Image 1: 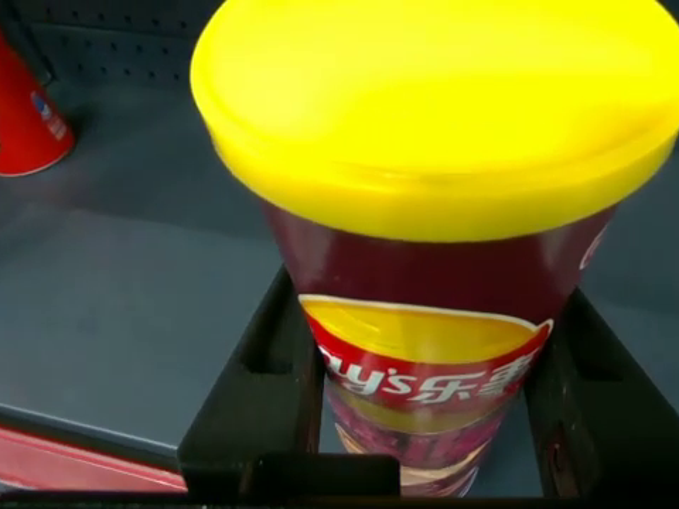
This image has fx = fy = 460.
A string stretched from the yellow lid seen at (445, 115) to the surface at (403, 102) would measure 0.5 cm.
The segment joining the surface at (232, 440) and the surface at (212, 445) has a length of 0.3 cm.
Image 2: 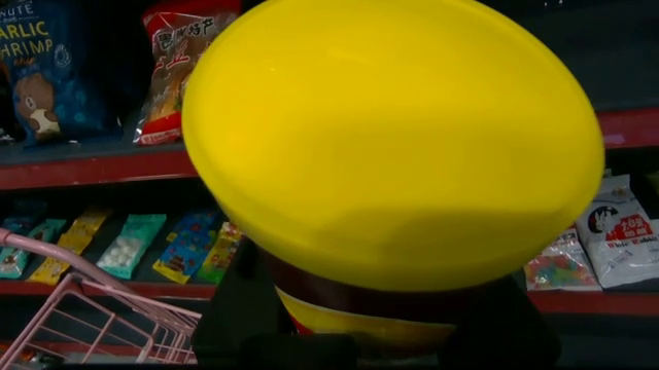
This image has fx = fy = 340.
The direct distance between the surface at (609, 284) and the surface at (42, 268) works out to 138.3 cm.
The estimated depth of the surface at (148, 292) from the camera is 84.6 cm.
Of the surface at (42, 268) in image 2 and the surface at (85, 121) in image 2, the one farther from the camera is the surface at (42, 268) in image 2.
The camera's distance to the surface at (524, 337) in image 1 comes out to 7.2 cm.
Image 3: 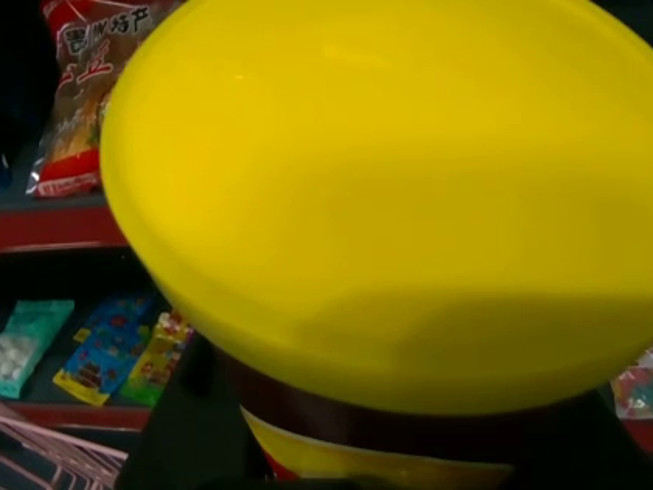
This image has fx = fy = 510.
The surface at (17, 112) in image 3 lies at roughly 67.9 cm from the camera.
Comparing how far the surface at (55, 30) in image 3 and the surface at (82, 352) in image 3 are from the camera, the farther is the surface at (82, 352) in image 3.
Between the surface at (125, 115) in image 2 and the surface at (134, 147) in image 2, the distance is 15.0 cm.
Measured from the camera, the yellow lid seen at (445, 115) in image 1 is 5.0 cm away.
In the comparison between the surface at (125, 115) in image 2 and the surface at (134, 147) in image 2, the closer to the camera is the surface at (134, 147) in image 2.
